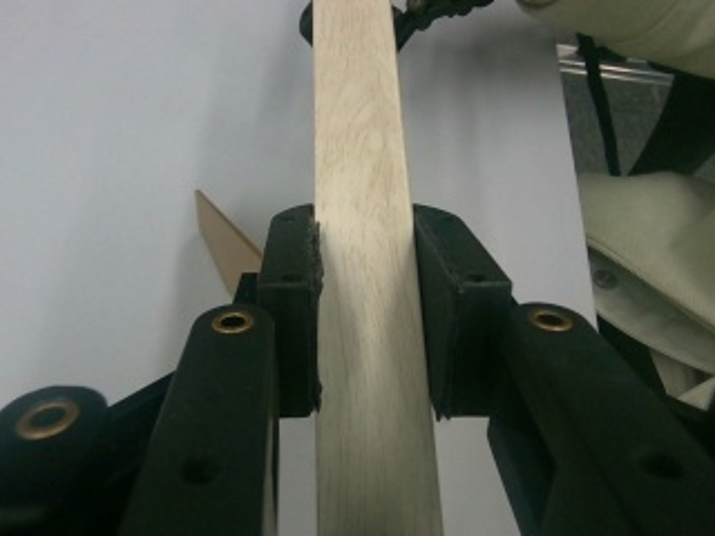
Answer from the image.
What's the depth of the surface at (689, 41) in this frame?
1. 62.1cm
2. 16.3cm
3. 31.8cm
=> 3.
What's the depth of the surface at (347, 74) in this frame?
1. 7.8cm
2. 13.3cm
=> 2.
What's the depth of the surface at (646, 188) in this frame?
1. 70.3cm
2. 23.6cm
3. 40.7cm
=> 3.
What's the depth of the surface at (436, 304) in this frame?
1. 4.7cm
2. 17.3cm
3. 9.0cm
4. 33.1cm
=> 3.
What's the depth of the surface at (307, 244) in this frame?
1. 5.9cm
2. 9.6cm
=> 2.
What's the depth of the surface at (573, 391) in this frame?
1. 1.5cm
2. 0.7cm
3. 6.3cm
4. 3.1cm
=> 3.
